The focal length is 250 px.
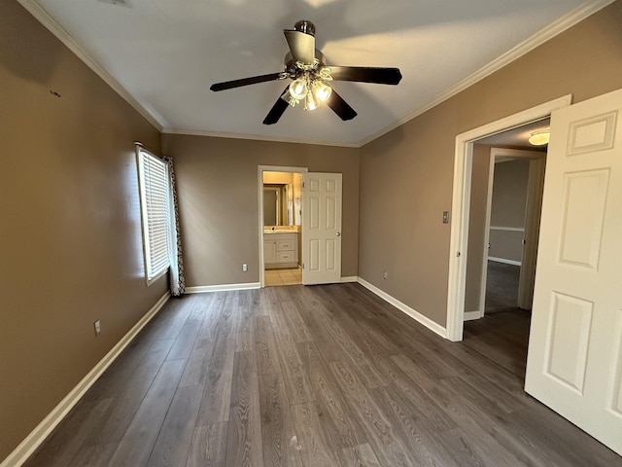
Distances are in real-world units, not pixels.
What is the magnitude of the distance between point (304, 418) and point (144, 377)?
1.41 m

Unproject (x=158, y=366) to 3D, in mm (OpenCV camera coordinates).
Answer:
(-1361, 1187, 2242)

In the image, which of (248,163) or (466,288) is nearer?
(466,288)

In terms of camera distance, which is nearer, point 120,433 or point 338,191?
point 120,433

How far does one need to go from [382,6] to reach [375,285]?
3.61 meters

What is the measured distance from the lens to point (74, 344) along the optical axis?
1.82 m

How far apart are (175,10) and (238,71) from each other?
0.71 metres

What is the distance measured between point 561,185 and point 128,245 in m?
3.75

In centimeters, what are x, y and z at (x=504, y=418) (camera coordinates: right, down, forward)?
(130, 124, 168)

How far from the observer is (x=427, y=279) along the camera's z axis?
3027 millimetres

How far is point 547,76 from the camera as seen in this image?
177 cm

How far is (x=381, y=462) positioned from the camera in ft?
4.54

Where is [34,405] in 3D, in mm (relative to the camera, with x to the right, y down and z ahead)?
(-1617, 1003, 1466)

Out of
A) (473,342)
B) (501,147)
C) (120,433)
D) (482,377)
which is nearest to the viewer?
(120,433)

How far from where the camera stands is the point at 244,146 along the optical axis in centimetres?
420

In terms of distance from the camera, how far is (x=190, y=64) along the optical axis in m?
2.15

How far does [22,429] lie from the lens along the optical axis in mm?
1388

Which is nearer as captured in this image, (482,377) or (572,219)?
(572,219)

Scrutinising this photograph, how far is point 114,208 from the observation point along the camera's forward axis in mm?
2377

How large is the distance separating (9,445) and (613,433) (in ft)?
10.9

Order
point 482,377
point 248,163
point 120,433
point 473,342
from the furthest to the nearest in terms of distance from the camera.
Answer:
point 248,163 > point 473,342 > point 482,377 > point 120,433

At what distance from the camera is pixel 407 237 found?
3387mm

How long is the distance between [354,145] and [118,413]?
4.67 metres
